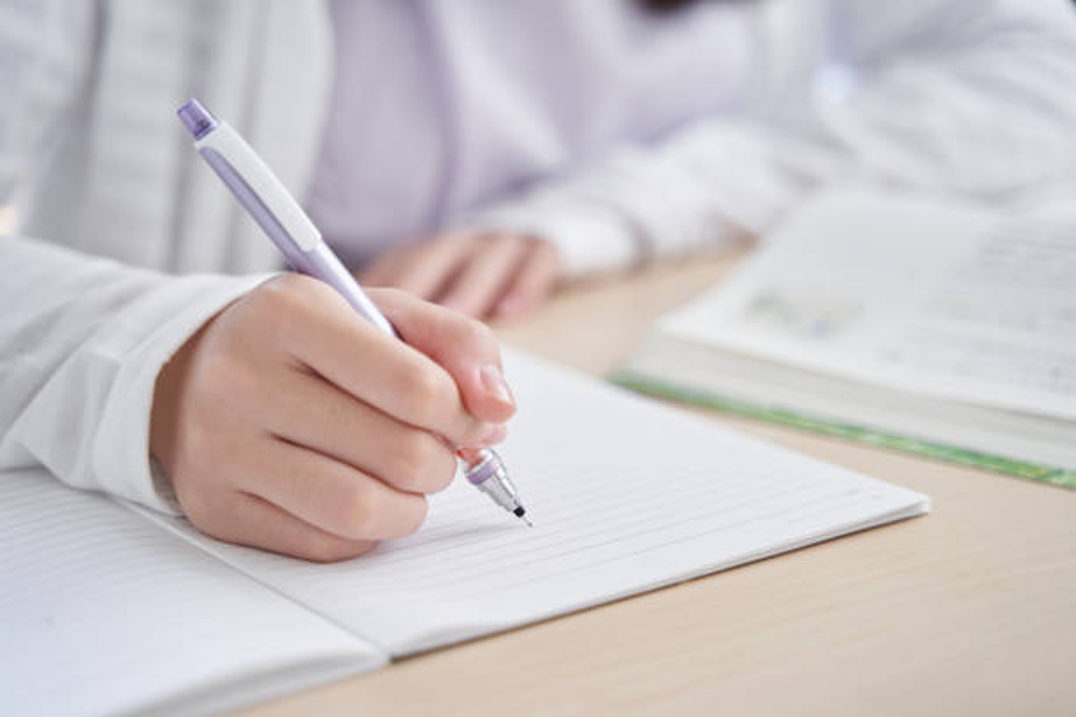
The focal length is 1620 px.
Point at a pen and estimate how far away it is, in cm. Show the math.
Position in the image: (312, 257)
Opposite edges: (189, 102), (530, 524)
Size in the image = sqrt((530 - 189)^2 + (524 - 102)^2) = 543 px
Actual size ≈ 13.0 cm
Distance from the camera = focal length * actual size / size in the image = 1620 * 13.0 / 543 = 38.8 cm
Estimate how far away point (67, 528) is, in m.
0.411
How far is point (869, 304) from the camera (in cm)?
56.3
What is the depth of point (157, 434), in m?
0.423
